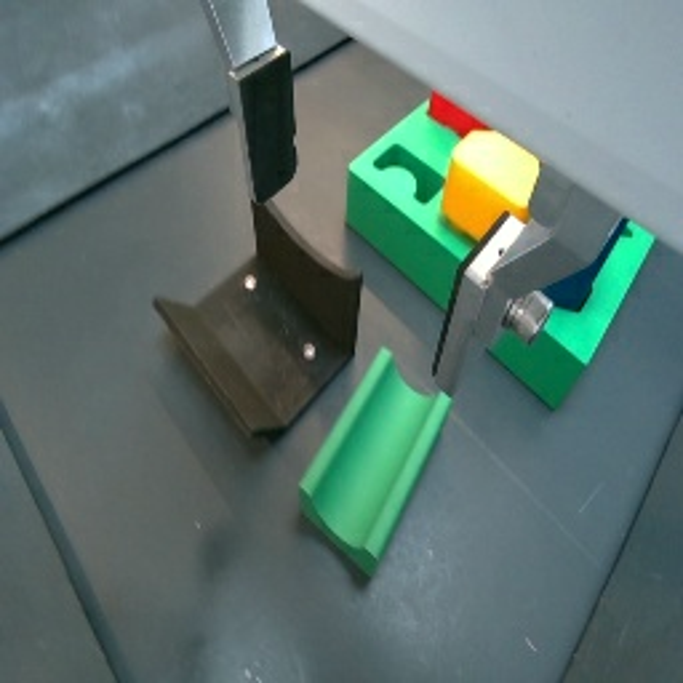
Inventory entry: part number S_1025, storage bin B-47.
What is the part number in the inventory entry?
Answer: The part number is S_1025.
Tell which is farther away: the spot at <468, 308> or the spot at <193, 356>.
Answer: the spot at <193, 356>
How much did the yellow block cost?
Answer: Can't tell from the photo
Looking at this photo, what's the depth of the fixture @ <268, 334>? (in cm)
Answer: roughly 34.2 centimeters
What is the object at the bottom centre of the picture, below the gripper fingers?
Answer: A green block with a curved groove
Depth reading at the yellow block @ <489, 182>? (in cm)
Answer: roughly 29.6 centimeters
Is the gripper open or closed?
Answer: The gripper is open.
